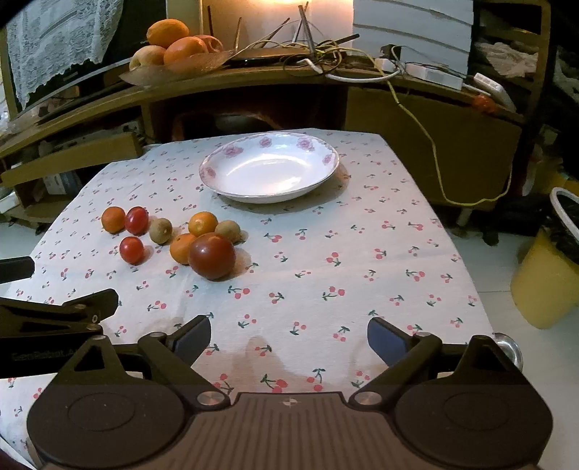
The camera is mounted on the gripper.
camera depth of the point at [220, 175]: 35 cm
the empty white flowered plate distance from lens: 36 cm
